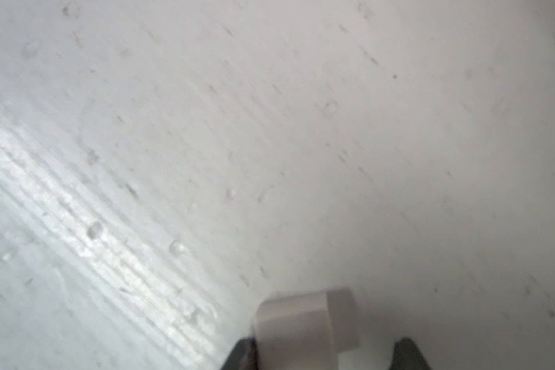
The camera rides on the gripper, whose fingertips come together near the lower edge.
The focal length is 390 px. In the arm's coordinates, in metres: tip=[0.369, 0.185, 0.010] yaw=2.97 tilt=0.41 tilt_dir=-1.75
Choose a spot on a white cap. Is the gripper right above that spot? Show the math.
White cap: at (302, 339)
Where the gripper would land: (327, 360)
Gap right in the picture ≈ -0.005 m
Gap up in the picture ≈ 0.007 m
Picture right, in the arm's axes = (cos(yaw), sin(yaw)) = (cos(2.97), sin(2.97)) = (-0.985, 0.171)
Picture up, in the arm's axes = (-sin(yaw), cos(yaw)) = (-0.171, -0.985)
Move = gap right × picture right + gap up × picture up = -0.005 × (-0.985, 0.171) + 0.007 × (-0.171, -0.985) = (0.004, -0.008) m
Target = tip + move = (0.369, 0.185) + (0.004, -0.008) = (0.373, 0.177) m
Length of the move = √(0.004² + (-0.008)²) = 0.009 m
Lined up (within 0.02 m)? 0.009 < 0.02, so yes
